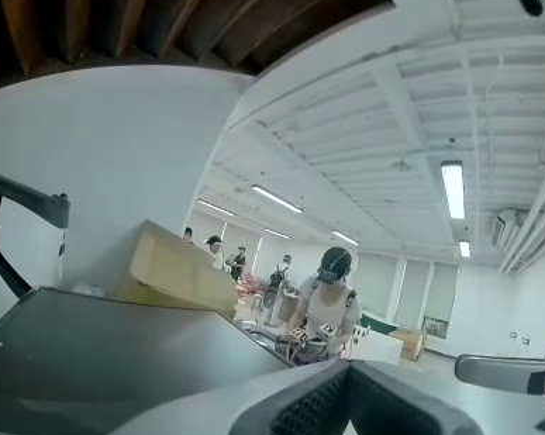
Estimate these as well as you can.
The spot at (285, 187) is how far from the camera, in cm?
412.2 cm

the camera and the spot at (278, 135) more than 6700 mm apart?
No

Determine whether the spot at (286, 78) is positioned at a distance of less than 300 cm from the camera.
Yes

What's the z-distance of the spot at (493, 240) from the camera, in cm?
227.6 cm

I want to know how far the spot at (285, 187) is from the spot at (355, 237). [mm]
2259 mm

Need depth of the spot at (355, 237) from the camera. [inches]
196.9 in

